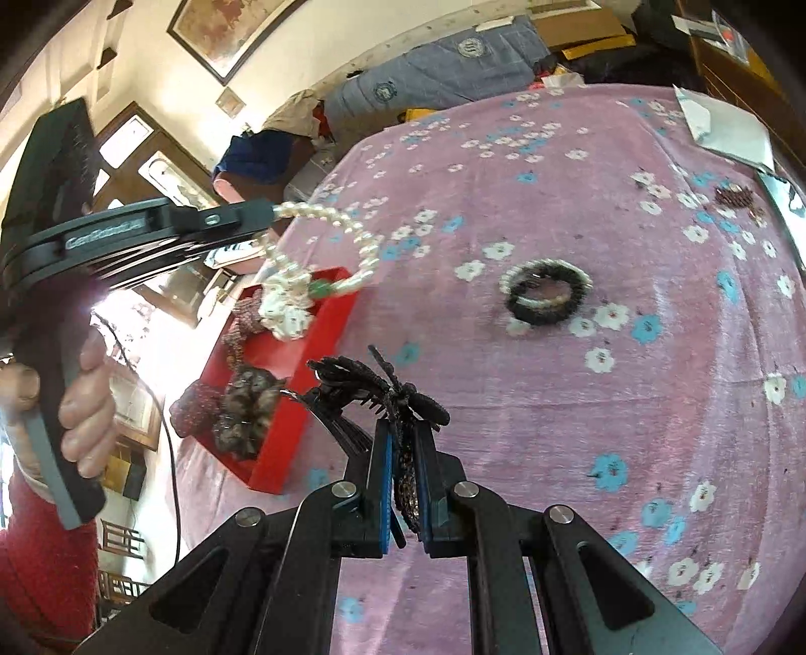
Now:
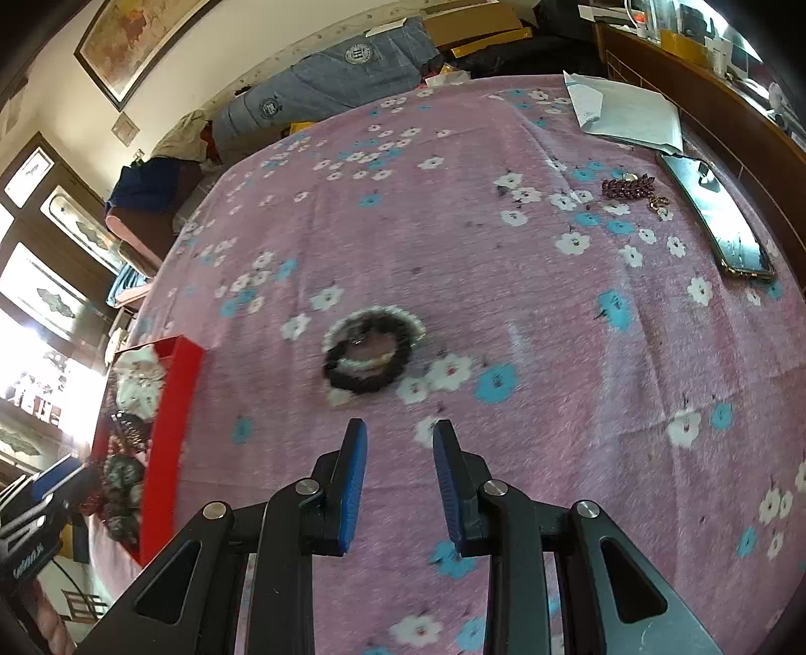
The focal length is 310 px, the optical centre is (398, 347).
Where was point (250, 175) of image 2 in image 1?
[389, 147]
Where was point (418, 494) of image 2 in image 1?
[586, 412]
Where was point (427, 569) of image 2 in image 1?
[586, 482]
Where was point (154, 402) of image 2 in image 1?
[299, 324]
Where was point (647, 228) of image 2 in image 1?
[748, 231]
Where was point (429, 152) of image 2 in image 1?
[572, 145]
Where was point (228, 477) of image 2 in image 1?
hidden
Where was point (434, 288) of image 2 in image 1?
[595, 252]
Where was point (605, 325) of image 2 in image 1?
[722, 295]
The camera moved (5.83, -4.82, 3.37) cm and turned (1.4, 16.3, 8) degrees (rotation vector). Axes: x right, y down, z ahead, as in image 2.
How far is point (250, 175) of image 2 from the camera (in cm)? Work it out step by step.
In image 1: (389, 147)
Lens distortion: too large to triangulate
Estimated depth ≈ 46.9 cm
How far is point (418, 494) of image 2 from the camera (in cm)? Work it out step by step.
In image 1: (586, 412)
Lens distortion: too large to triangulate
Estimated depth ≈ 15.3 cm
